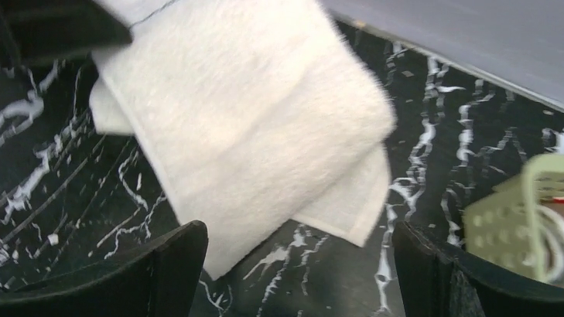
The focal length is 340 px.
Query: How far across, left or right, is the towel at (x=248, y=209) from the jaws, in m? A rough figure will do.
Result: Just about 0.04 m to the left.
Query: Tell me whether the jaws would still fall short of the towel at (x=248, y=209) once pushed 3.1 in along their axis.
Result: No
